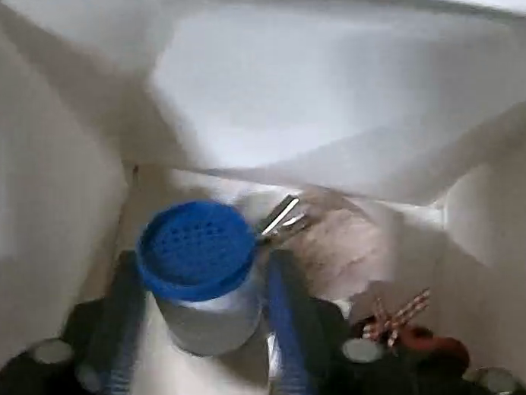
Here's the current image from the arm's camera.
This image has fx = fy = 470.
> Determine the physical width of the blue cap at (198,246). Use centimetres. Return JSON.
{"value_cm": 2.9}
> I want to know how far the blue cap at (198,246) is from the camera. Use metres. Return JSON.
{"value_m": 0.111}
